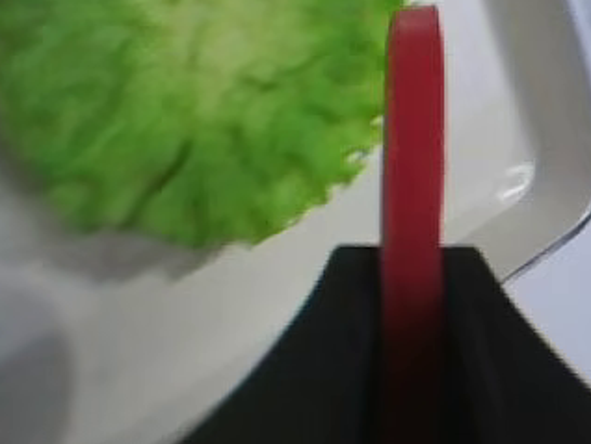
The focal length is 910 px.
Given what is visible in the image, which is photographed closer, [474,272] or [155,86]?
[474,272]

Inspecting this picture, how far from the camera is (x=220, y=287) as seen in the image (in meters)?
0.257

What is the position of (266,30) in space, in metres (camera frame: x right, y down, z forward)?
(-0.008, -0.050, 0.237)

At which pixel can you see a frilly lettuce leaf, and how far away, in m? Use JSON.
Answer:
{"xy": [177, 17], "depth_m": 0.225}

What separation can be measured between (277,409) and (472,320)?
0.081 feet

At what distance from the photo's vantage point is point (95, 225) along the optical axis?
8.58 inches

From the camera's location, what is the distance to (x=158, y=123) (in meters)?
0.224

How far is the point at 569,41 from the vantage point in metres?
0.285

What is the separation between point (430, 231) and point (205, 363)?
0.165m

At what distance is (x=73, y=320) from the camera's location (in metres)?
0.239

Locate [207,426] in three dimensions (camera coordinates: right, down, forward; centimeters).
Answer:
(-0.7, 1.7, 8.0)

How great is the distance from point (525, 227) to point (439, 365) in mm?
203

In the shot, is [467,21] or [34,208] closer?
[34,208]

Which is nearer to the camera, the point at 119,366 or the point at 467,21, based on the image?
the point at 119,366

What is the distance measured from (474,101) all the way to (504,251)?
0.165 feet

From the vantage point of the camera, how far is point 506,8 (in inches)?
11.52

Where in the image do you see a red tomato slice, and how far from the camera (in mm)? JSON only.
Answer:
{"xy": [413, 147], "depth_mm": 101}

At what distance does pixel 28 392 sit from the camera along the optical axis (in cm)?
23.6

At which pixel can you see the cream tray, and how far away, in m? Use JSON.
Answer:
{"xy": [551, 108], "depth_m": 0.300}

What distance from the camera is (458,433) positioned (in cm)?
9.3
